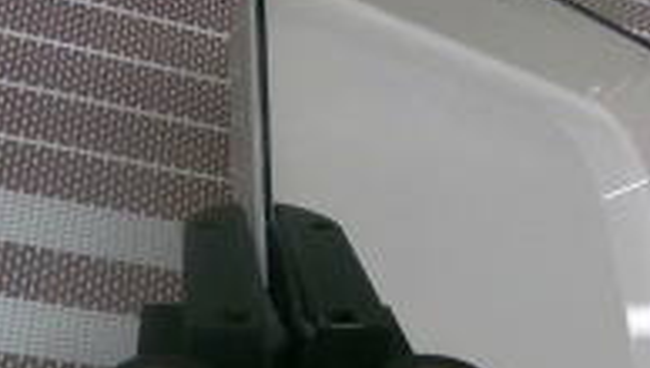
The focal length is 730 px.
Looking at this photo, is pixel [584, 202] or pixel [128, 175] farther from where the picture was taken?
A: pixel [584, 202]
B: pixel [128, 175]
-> A
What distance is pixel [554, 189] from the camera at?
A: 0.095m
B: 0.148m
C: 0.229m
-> C
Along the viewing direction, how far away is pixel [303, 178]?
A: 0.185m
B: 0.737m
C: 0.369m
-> A
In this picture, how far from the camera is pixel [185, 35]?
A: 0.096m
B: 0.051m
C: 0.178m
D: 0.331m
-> C
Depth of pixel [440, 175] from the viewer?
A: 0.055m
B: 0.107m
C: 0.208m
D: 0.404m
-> C
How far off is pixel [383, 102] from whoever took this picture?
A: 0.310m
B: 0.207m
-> B
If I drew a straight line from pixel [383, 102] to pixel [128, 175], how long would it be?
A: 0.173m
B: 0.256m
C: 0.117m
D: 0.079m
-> D
